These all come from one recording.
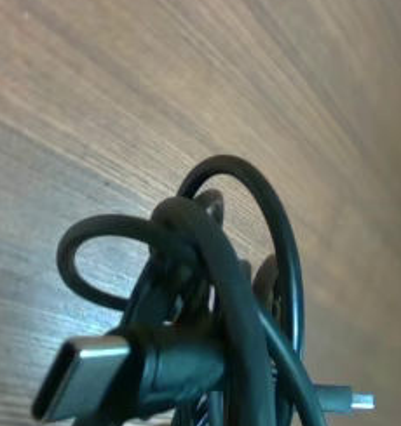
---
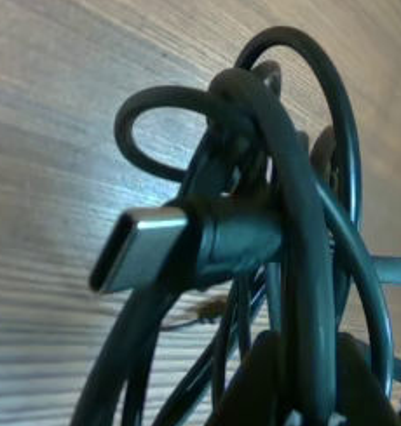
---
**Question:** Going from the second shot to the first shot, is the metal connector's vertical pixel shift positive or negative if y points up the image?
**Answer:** negative

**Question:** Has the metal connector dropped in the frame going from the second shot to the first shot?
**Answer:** yes

